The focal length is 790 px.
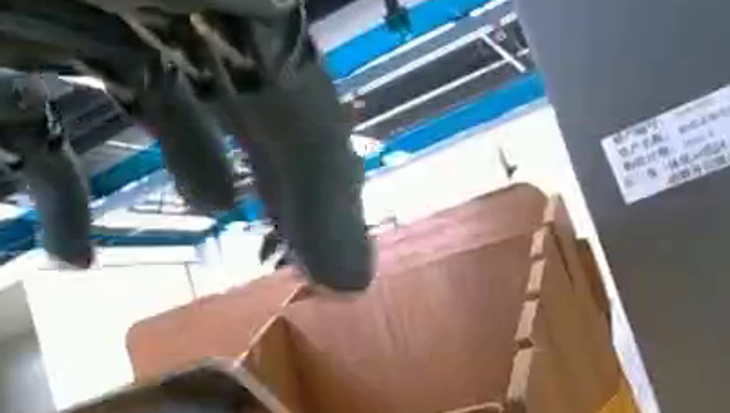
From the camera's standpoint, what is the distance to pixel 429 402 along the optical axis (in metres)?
0.27

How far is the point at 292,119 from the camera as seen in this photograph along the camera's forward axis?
14.0 cm

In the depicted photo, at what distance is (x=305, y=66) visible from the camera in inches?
5.59

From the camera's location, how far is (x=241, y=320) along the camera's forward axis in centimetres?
30.4

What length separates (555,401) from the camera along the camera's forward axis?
178 millimetres

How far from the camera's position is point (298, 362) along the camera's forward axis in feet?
0.93
